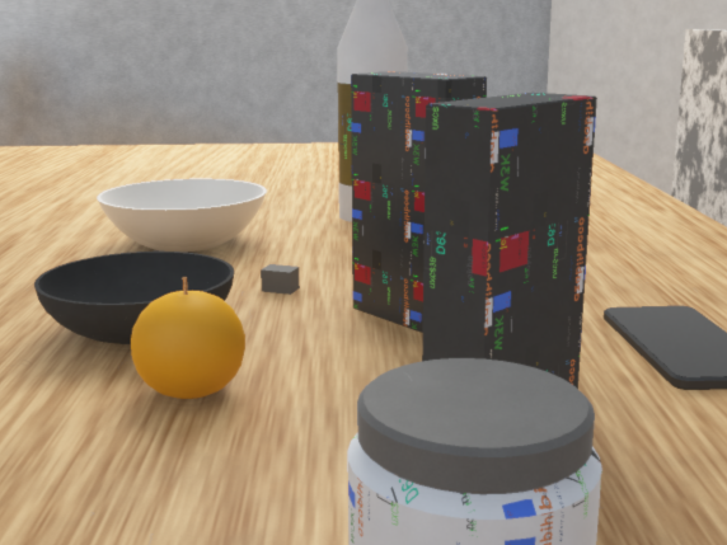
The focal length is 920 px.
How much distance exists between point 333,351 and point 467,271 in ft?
0.666

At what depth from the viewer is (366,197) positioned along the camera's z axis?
680 mm

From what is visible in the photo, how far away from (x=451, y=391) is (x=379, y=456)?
0.037 metres

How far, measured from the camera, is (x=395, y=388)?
306 mm

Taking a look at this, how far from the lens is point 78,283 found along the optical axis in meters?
0.693

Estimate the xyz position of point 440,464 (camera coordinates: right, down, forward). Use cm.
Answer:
(2.2, 5.5, 26.6)

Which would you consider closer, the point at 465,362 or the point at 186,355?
the point at 465,362

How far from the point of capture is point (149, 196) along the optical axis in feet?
3.190

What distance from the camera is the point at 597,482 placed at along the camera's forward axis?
0.286 m

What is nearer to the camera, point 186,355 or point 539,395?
point 539,395

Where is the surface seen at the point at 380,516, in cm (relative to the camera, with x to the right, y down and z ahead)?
(0.5, 7.4, 28.0)

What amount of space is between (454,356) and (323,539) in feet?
0.374

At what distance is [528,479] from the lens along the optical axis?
26.7cm

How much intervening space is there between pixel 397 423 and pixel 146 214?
1.983ft

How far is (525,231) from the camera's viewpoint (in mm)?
451

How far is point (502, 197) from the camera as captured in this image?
0.432 meters

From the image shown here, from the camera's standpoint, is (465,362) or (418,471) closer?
(418,471)
